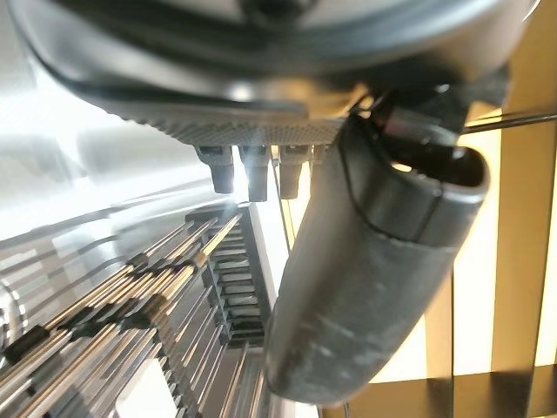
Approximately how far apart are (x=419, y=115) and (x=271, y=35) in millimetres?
31

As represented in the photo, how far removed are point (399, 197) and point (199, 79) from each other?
0.042 m

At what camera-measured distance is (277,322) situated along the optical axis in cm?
7.0

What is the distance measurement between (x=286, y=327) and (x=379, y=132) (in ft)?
0.161

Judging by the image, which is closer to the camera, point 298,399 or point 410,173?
point 410,173

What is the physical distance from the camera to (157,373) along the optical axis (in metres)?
0.205

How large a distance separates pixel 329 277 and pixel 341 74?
0.039m

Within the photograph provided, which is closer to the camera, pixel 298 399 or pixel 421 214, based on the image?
pixel 421 214

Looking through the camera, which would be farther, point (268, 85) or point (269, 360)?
point (269, 360)

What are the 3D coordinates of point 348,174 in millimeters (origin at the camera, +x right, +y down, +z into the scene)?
(11, -9, 49)

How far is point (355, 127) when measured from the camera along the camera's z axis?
0.163ft

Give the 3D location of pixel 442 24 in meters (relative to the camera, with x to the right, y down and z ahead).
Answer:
(0.024, -0.031, 0.041)

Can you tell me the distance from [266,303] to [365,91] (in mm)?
346

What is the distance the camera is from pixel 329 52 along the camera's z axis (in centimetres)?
4.4

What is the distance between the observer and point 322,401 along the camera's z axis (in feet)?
0.228

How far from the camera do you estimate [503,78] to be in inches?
1.97

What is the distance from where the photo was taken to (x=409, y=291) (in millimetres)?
50

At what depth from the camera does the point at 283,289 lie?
68mm

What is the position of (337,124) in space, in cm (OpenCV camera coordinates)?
(1.2, -2.6, 7.0)

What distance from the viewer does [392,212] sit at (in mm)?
44

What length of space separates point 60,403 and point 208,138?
0.521ft
